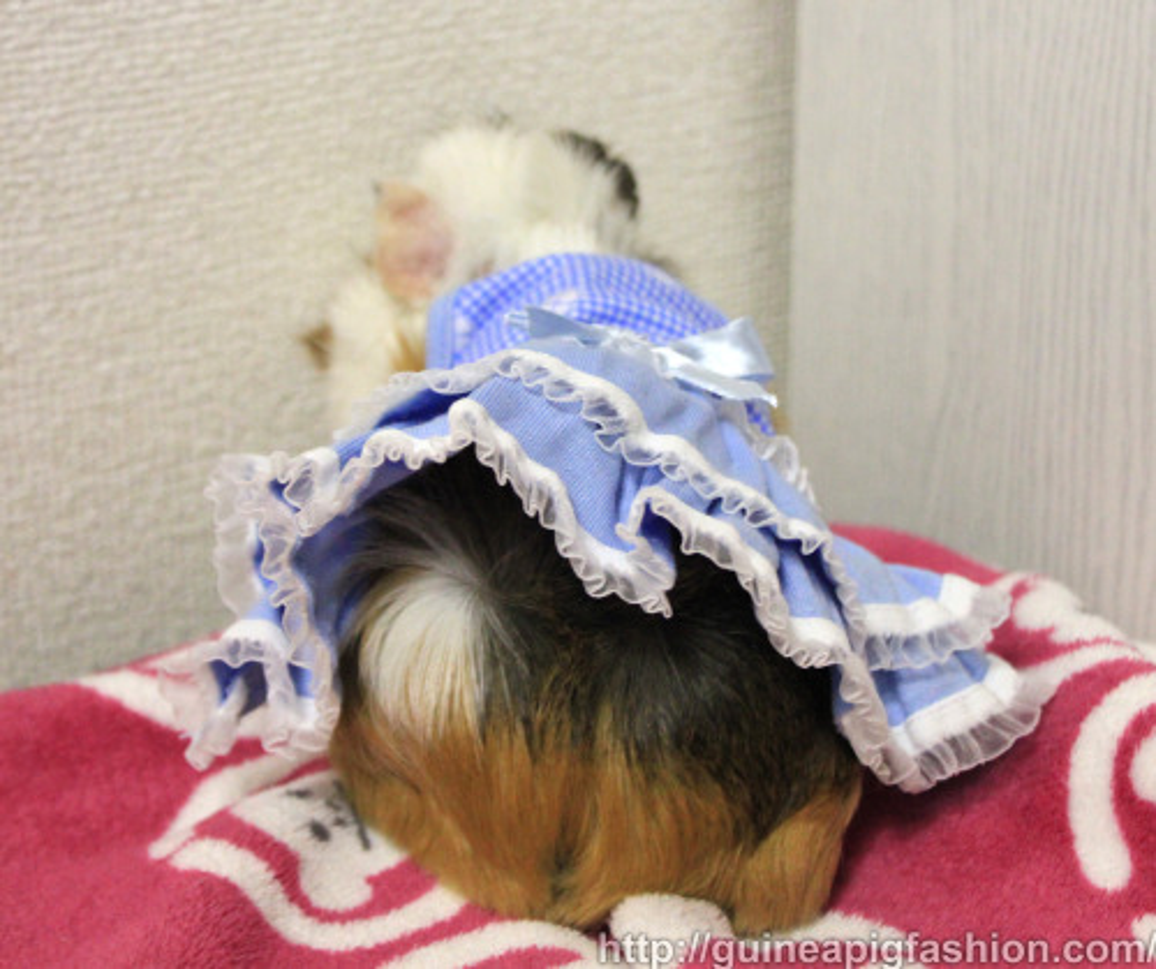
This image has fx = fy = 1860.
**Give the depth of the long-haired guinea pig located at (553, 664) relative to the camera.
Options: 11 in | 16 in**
16 in

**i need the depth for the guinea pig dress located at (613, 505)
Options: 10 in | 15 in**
15 in

